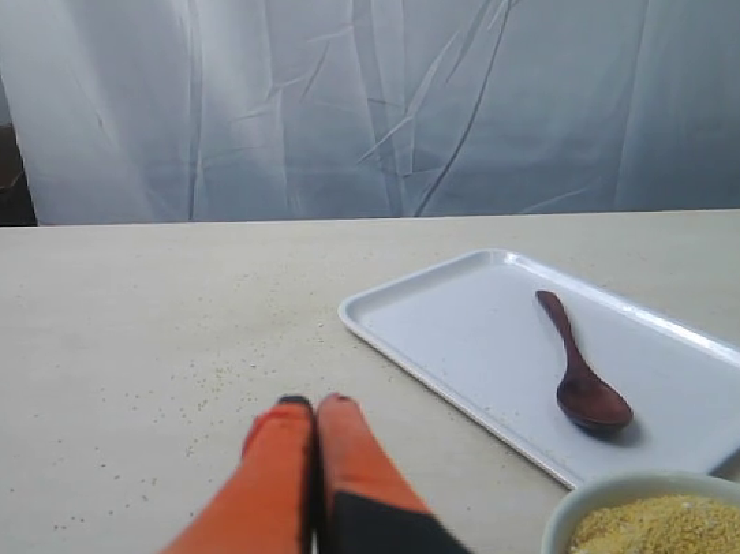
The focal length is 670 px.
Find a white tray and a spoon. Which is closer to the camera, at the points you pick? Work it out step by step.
White tray: at (463, 322), depth ≈ 53.4 cm
Spoon: at (590, 403), depth ≈ 42.2 cm
Compare the depths: 42.2 < 53.4
Closer: spoon
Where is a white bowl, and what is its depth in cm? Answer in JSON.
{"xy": [620, 489], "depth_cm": 32.7}
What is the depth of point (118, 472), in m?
0.405
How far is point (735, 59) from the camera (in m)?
0.757
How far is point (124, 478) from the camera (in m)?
0.400
